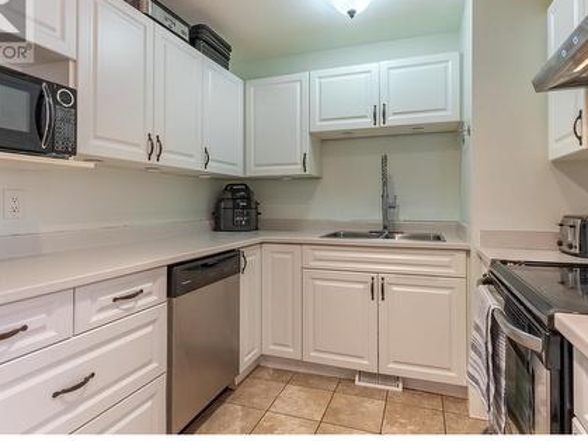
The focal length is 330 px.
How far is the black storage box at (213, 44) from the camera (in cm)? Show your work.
Edges: (189, 28), (230, 58)
Physical size ≈ 33.7 cm
Size in the image = sqrt((230 - 189)^2 + (58 - 28)^2) = 51 px
Depth = focal length * physical size / size in the image = 330 * 33.7 / 51 = 218.1 cm
